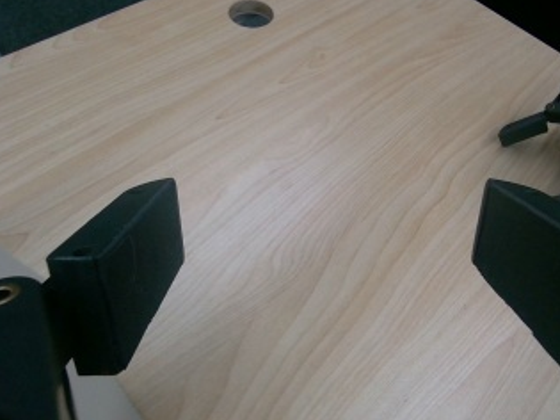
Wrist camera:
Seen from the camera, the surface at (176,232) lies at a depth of 0.104 metres.
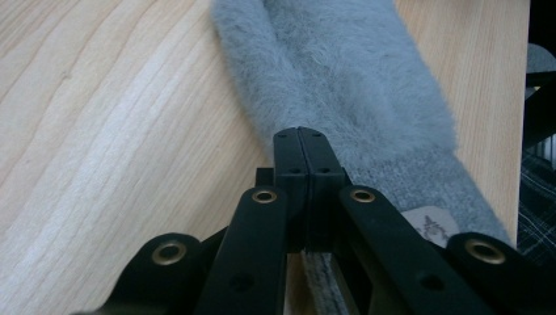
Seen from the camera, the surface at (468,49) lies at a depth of 0.201 metres.
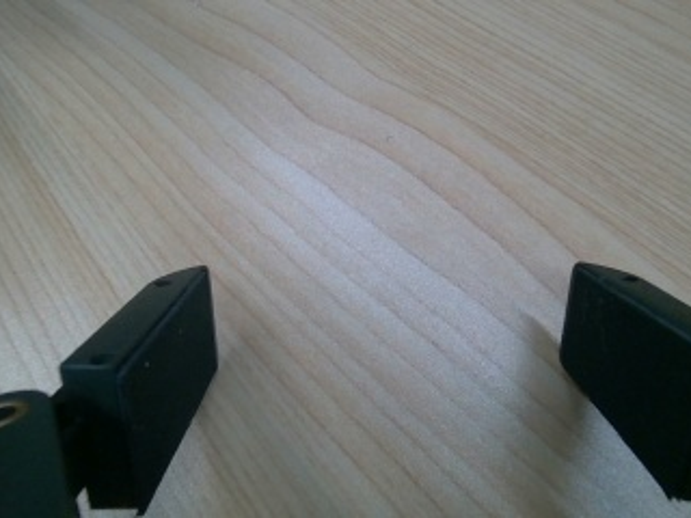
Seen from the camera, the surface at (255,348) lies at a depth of 0.104 metres.
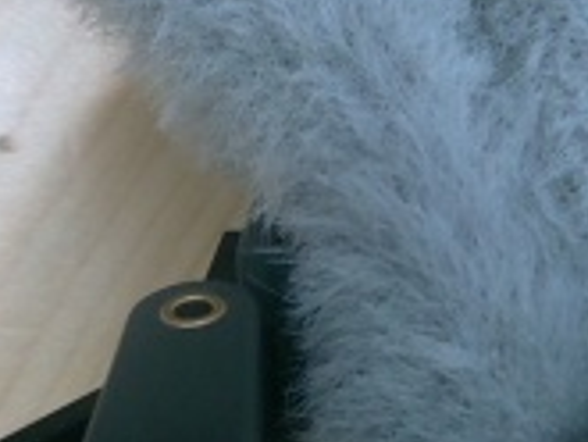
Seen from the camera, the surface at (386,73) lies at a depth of 0.080 metres.
